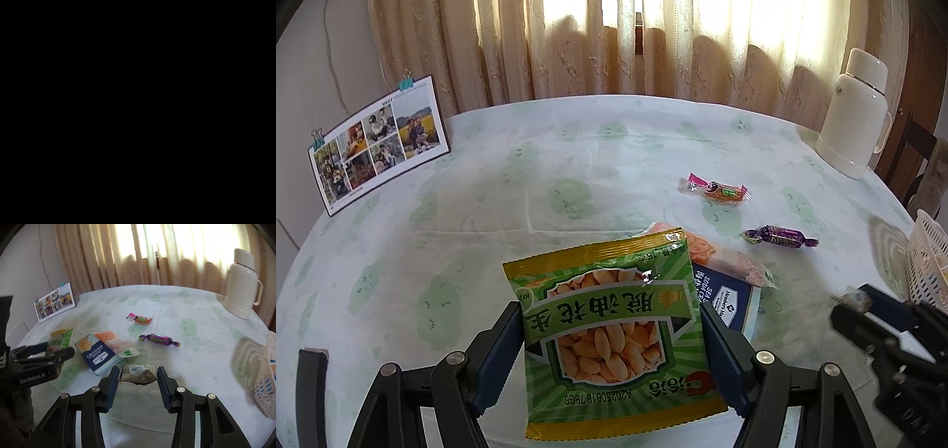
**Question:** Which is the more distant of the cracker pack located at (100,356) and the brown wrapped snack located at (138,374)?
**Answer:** cracker pack

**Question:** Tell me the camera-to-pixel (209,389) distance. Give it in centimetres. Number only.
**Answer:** 12.1

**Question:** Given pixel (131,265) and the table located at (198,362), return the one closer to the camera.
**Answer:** table located at (198,362)

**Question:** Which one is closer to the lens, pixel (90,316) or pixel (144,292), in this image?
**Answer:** pixel (90,316)

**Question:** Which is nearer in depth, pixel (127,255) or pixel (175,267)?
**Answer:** pixel (175,267)

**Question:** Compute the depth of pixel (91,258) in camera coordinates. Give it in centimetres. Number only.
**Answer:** 74.2

